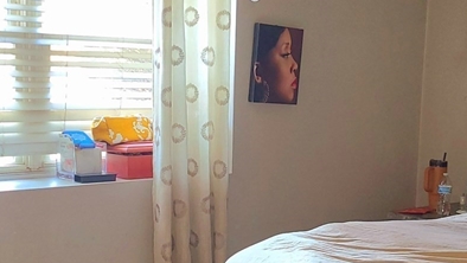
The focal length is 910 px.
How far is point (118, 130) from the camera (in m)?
3.933
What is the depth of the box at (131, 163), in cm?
402.2
